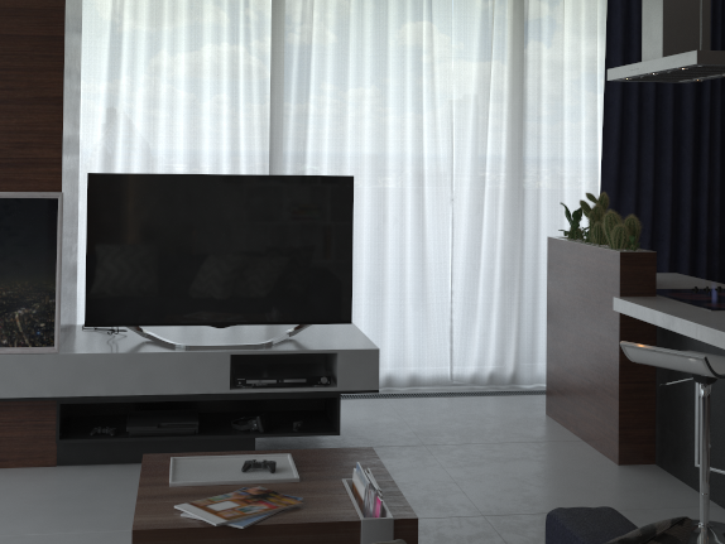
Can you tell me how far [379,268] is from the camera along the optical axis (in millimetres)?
6663

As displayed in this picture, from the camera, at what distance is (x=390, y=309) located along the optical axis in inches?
266

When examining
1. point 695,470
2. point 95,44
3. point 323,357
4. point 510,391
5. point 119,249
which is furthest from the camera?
point 510,391

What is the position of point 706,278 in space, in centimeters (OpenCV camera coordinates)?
(213, 4, 693)

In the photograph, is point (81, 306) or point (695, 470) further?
point (81, 306)

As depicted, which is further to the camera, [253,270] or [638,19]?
[638,19]

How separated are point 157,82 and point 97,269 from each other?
1.65 m

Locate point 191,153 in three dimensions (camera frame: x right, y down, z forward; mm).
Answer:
(-993, -689, 6454)

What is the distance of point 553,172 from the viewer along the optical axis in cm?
679

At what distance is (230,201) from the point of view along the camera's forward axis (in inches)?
205

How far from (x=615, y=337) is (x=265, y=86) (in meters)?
2.60

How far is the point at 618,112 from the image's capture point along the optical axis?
22.2ft

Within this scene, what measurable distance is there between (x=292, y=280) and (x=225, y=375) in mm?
546

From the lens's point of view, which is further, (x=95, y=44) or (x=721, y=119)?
(x=721, y=119)

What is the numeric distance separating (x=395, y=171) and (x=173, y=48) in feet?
4.92

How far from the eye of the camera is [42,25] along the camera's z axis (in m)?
4.85

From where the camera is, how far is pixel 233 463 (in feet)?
12.5

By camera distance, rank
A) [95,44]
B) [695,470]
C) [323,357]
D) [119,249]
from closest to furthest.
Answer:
1. [695,470]
2. [119,249]
3. [323,357]
4. [95,44]

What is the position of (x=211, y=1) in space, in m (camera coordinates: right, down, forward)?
(-0.89, -1.59, 6.45)

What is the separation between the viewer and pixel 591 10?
6715 millimetres

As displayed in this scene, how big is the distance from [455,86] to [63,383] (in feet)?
9.78

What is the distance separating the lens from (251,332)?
5.61 metres

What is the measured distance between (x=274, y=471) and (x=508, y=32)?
12.7ft
